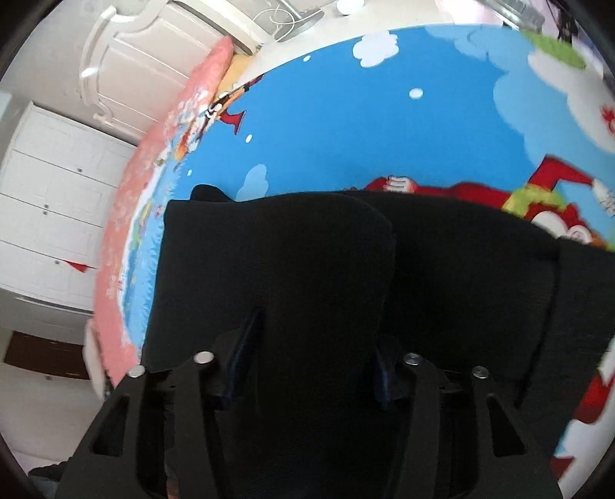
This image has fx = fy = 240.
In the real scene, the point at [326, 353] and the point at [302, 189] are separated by 144mm, point to point.
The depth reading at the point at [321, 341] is 93mm.
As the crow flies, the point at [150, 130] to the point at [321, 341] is 1761mm.
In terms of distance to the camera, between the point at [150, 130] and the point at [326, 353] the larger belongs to the point at [150, 130].
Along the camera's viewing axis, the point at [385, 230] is 98mm out.
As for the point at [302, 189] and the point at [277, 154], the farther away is the point at [277, 154].
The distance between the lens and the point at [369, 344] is 91mm.
